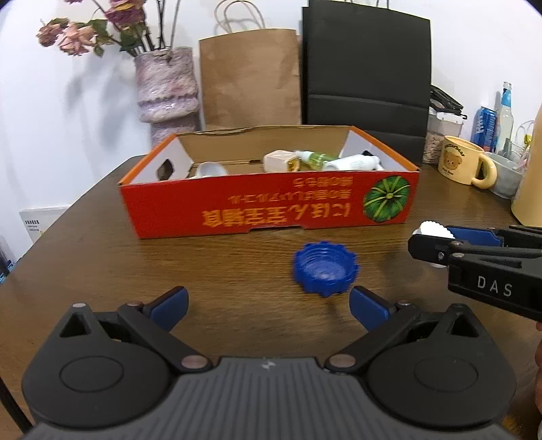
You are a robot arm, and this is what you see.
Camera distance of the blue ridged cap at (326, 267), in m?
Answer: About 0.208m.
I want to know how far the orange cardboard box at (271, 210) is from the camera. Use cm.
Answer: About 25.5cm.
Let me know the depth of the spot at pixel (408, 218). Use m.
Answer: About 0.292m.
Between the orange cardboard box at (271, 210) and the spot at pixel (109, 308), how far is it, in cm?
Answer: About 18.4cm.
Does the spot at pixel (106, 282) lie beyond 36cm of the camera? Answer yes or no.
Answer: No.
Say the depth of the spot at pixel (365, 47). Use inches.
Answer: About 13.9in.
